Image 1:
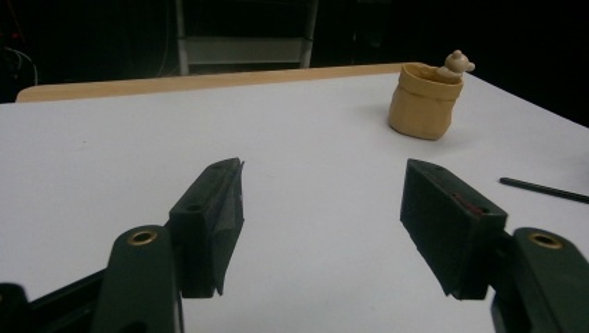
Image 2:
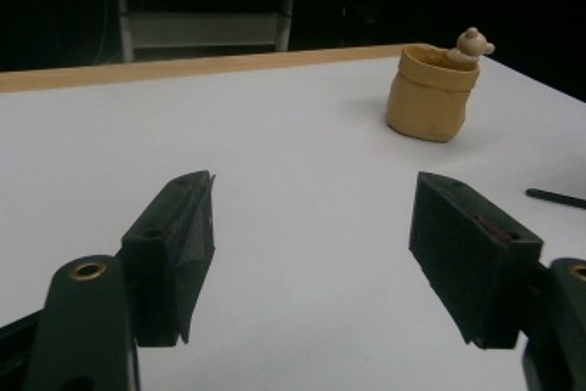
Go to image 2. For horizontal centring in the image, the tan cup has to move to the left.
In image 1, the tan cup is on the right.
